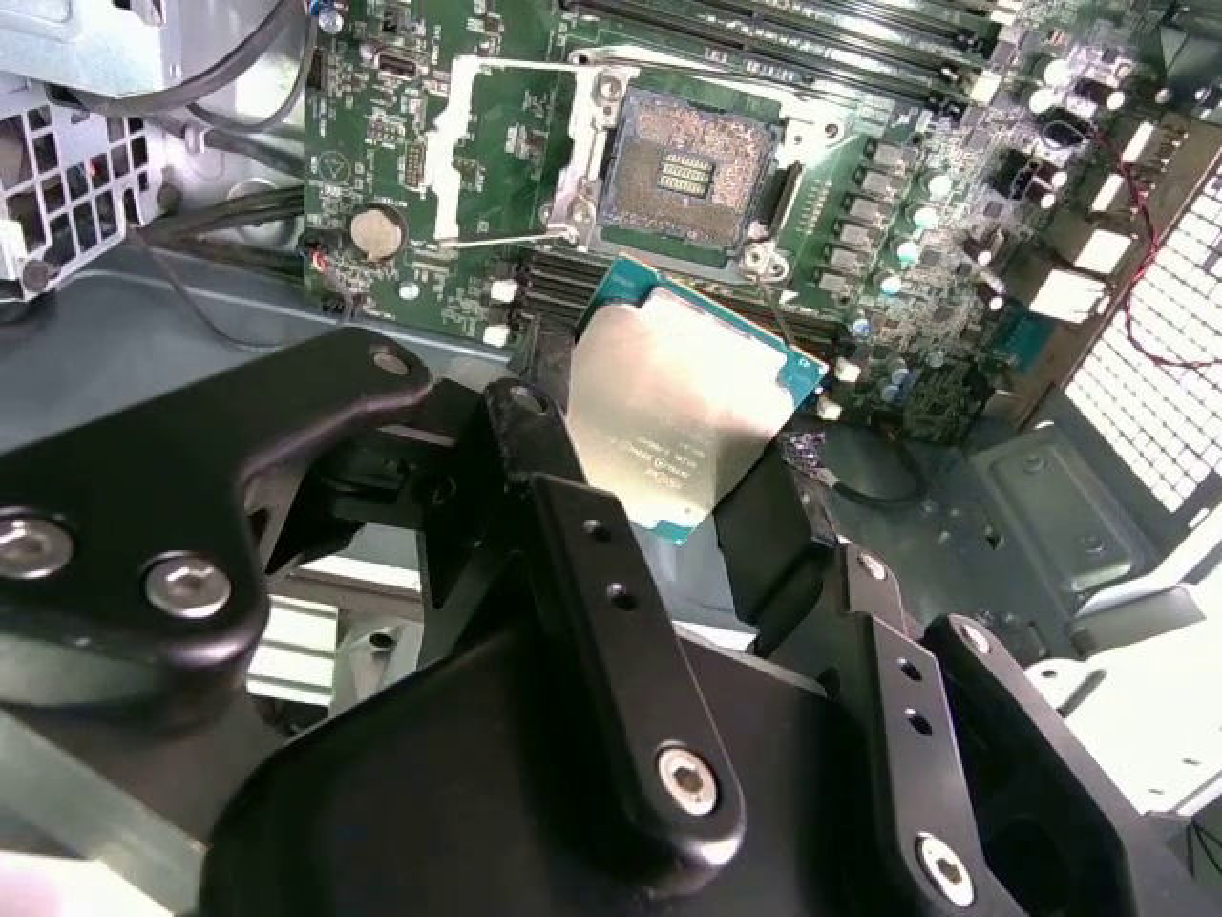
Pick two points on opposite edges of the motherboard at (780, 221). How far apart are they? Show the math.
Real size ≈ 31.4 cm
Opposite edges: (308, 221), (1133, 221)
Size in the image = 1133 - 308 = 825 px
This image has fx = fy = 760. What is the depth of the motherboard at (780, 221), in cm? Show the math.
Distance from the camera = focal length * real size / size in the image = 760 * 31.4 / 825 = 28.9 cm
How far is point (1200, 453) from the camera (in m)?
0.23
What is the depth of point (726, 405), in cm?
14.3
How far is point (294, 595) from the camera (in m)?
0.21
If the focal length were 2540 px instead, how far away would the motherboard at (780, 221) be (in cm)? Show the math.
Distance from the camera = focal length * real size / size in the image = 2540 * 31.4 / 825 = 96.7 cm
